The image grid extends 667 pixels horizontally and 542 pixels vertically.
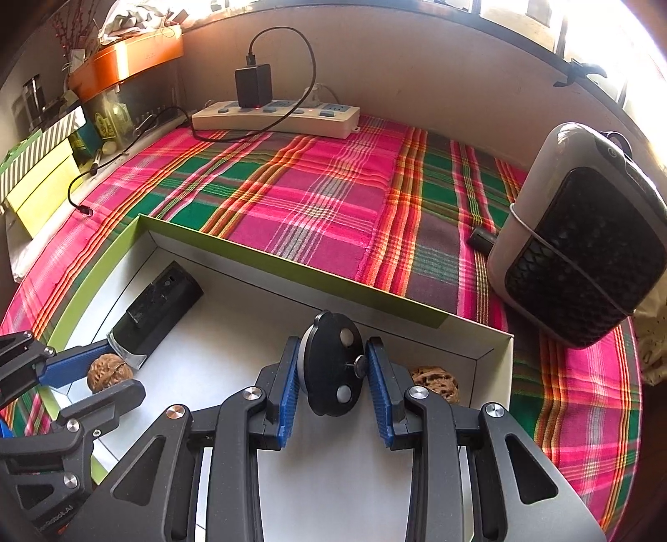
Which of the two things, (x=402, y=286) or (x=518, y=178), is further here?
(x=518, y=178)

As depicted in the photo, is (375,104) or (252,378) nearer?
(252,378)

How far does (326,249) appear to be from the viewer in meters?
0.17

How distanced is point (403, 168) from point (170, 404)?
0.29 metres

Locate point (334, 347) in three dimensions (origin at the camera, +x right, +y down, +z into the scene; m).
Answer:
(0.001, 0.029, 0.107)

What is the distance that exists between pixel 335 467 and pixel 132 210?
0.28 metres

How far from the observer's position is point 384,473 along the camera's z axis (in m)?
0.10

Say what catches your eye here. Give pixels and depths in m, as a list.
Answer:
- black charger (254, 86): 0.271 m

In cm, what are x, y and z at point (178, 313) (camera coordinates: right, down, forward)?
(-9.0, 2.0, 13.1)

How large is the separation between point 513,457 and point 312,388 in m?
0.08

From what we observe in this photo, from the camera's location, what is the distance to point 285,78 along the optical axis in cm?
32.8

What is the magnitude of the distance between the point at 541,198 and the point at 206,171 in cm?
29.0

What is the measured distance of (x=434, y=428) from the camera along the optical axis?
2.39 inches

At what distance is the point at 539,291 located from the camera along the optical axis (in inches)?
4.67

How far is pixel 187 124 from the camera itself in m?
0.34

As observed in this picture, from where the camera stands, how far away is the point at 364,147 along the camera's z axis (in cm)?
27.2

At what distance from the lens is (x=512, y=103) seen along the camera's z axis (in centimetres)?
23.4

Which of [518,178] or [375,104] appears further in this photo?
[375,104]
